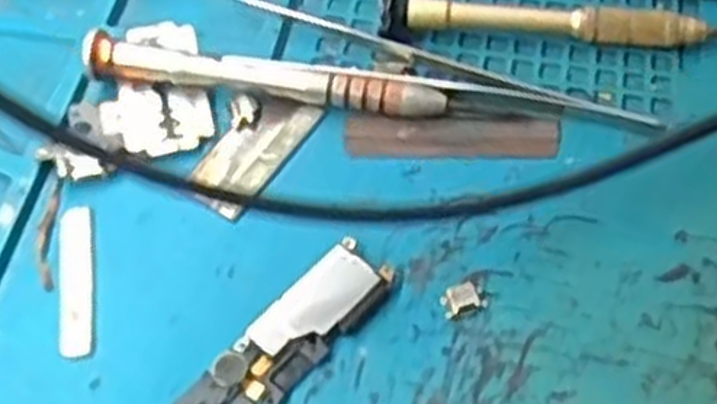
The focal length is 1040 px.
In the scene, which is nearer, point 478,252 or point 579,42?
point 478,252

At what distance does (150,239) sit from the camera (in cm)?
26.6

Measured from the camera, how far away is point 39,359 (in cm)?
25.1

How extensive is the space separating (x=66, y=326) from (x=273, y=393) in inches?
2.02

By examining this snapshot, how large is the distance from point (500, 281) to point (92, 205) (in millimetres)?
102

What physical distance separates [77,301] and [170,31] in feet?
0.266

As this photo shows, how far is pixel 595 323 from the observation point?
247 mm

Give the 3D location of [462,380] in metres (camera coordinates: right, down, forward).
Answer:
(0.024, 0.041, 0.242)

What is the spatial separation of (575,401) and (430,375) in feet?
0.111

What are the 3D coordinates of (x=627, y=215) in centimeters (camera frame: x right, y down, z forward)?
(6.9, 0.4, 26.2)

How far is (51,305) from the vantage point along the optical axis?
25.8 cm

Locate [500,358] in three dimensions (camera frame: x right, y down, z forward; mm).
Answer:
(33, 36, 245)

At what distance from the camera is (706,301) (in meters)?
0.248

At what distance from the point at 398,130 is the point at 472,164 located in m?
0.022

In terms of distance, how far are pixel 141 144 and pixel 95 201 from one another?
0.019 metres

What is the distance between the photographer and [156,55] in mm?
284

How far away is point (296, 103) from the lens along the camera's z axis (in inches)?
11.10

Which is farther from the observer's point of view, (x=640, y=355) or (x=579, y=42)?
(x=579, y=42)

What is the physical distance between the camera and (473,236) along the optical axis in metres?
0.262

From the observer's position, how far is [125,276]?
0.855 ft

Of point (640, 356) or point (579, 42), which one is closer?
point (640, 356)
